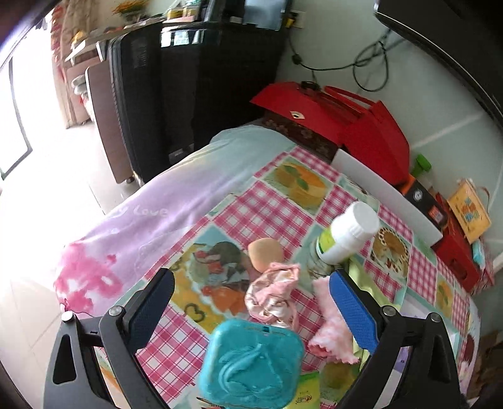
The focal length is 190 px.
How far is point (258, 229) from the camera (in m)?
0.288
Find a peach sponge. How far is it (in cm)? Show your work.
Pixel: (266, 252)
Opposite edges: (250, 261), (281, 244)
Apparent span = sqrt((281 - 250)^2 + (261 - 244)^2) = 35 px
Physical span ≈ 5.0 cm
Distance = focal length * physical span / apparent span = 190 * 5.0 / 35 = 27.1 cm
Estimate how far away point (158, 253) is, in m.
0.237
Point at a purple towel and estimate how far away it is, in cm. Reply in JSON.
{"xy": [141, 220], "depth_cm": 25.9}
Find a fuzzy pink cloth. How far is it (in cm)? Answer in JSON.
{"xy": [330, 324], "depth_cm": 19.5}
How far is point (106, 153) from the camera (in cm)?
63.4
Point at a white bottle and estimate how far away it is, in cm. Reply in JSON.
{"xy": [346, 233], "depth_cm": 22.4}
